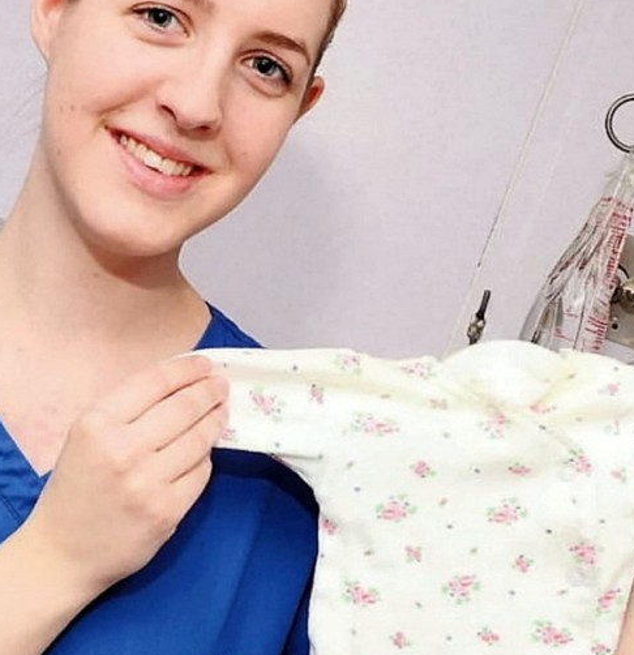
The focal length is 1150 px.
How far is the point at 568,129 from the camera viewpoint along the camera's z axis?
180 centimetres

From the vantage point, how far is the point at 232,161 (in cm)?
93

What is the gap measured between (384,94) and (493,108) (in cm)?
17

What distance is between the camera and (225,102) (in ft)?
2.97

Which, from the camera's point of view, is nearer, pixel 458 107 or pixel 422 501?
pixel 422 501

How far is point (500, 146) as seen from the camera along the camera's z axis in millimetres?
1792

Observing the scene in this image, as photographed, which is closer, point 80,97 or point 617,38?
point 80,97

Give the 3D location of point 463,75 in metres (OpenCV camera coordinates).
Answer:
(0.22, -0.39, 1.77)

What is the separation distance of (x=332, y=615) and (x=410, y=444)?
16 cm

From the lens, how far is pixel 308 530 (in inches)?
39.8

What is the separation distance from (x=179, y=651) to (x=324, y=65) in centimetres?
107

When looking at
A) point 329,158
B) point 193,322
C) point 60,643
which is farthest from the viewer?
point 329,158

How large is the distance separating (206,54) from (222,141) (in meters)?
0.07

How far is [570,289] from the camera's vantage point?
5.45 feet

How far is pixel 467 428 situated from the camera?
98 cm

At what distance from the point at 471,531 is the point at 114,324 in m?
0.35

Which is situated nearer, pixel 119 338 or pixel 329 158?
pixel 119 338

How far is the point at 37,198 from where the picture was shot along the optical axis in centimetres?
97

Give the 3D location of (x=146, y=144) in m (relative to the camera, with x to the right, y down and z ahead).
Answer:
(-0.13, -0.14, 0.89)

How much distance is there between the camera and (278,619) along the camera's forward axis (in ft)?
3.20

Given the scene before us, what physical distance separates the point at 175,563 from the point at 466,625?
0.26 metres

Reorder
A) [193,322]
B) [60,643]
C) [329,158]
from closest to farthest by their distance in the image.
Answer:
1. [60,643]
2. [193,322]
3. [329,158]

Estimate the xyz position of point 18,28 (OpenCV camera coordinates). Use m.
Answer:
(-0.45, -0.46, 1.73)
